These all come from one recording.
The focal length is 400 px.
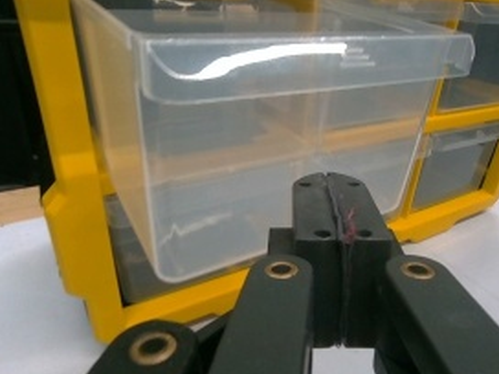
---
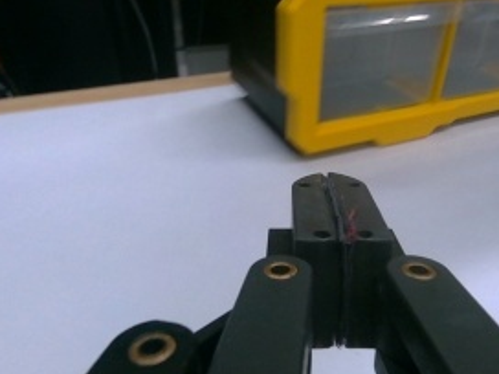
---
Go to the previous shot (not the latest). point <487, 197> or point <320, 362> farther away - Point <487, 197>.
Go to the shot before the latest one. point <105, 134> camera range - 17.5 centimetres.
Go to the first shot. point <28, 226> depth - 36.6 centimetres.
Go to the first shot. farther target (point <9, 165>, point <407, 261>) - Point <9, 165>.
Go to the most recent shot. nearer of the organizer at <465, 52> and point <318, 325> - Point <318, 325>.
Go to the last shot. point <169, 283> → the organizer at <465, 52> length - 29.3 centimetres.
